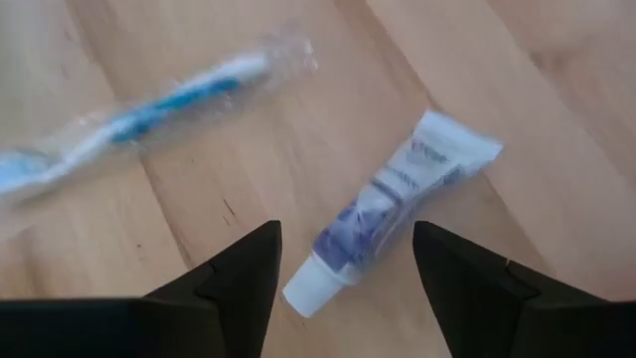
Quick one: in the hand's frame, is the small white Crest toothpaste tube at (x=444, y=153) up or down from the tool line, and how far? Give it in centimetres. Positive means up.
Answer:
+2.2
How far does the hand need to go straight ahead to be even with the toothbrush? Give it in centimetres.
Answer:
6.3
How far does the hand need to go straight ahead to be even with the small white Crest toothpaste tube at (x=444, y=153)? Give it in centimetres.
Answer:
3.0
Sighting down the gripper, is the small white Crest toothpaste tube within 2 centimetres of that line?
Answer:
No
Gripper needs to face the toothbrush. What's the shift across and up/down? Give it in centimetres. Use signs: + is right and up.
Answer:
-16.3, +0.4
